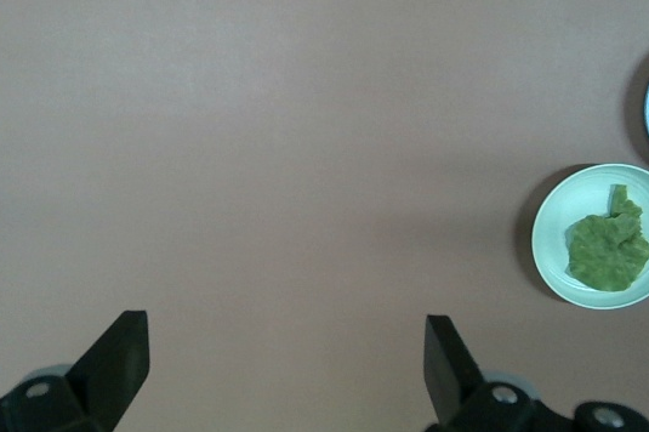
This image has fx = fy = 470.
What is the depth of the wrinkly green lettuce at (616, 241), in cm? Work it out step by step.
Physical size ≈ 11.2 cm
Edge pixels: (576, 278), (640, 220)
Size in pixels = sqrt((640 - 576)^2 + (278 - 220)^2) = 86 px
Depth = focal length * physical size / size in pixels = 470 * 11.2 / 86 = 61.2 cm
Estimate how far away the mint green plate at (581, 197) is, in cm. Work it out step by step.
Physical size ≈ 19.7 cm
Edge pixels: (609, 164), (609, 308)
Size in pixels = 308 - 164 = 144 px
Depth = focal length * physical size / size in pixels = 470 * 19.7 / 144 = 64.3 cm
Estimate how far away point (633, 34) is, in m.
0.608
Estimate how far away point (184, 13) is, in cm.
62.7
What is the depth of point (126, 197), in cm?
66.1
